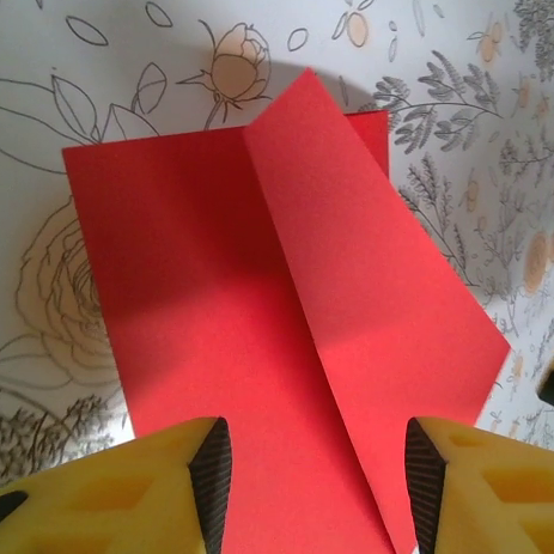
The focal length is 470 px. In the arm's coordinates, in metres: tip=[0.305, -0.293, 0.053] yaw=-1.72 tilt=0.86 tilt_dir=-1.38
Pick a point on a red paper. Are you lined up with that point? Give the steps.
Red paper: pixel (282, 327)
Going straight down, the gripper lands at: (218, 389)
Error right in the picture ≈ 0.019 m
Error up in the picture ≈ 0.013 m
Picture right, in the arm's axes = (cos(yaw), sin(yaw)) = (cos(-1.72), sin(-1.72)) = (-0.149, -0.989)
Picture up, in the arm's axes = (-sin(yaw), cos(yaw)) = (0.989, -0.149)
Move = error right × picture right + error up × picture up = 0.019 × (-0.149, -0.989) + 0.013 × (0.989, -0.149) = (0.010, -0.021) m
Target = tip + move = (0.305, -0.293) + (0.010, -0.021) = (0.315, -0.314) m
Length of the move = √(0.010² + (-0.021)²) = 0.023 m
Lined up (within 0.02 m)? 0.023 ≥ 0.02, so no
